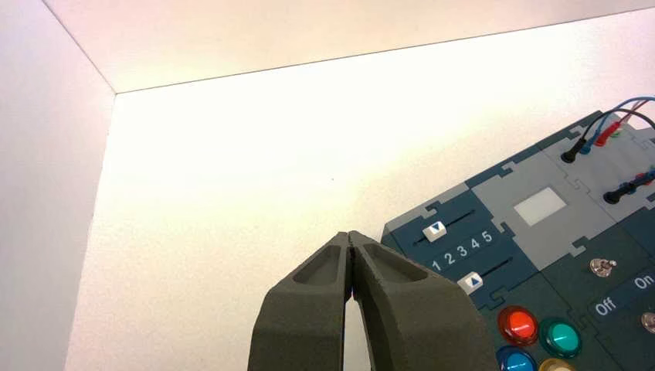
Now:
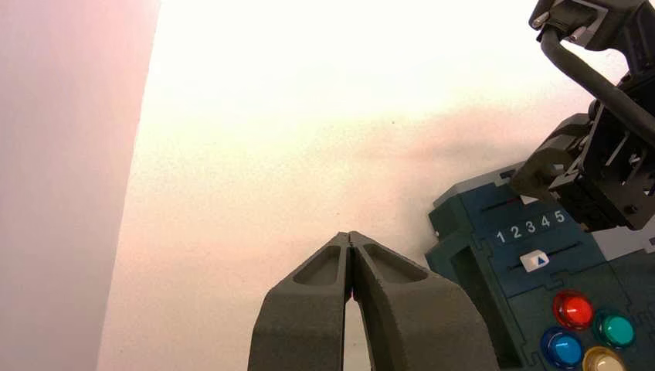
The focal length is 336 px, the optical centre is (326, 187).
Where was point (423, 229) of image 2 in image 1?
hidden
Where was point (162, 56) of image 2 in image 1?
[113, 153]
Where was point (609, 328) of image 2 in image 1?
[555, 337]
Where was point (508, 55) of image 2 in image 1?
[426, 104]
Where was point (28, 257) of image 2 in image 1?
out of view
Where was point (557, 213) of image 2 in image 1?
[484, 234]
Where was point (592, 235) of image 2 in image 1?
[521, 248]
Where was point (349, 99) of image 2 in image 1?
[289, 164]
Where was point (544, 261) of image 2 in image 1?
[478, 281]
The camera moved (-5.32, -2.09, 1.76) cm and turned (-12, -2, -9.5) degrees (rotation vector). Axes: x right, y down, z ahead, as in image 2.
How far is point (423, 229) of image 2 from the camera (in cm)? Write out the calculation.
In image 1: hidden, so can't triangulate
Estimated depth ≈ 39.6 cm
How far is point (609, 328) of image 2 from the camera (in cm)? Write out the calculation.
In image 1: (555, 337)
Lens distortion: small
Corrected for the turn = (555, 337) rotated by (12, 2, 9.5) degrees = (533, 295)
Shift in x = 533 - 609 = -76 px
Pixels from centre = 533 - 326 = 207 px
Depth = (focal length * move right - pixels from centre * move ahead) / shift = (336 * (-5.32) - 207 * 1.76) / (-76) = (-1787.52 - 364.32) / (-76) = -2151.84 / (-76) = 28.3 cm
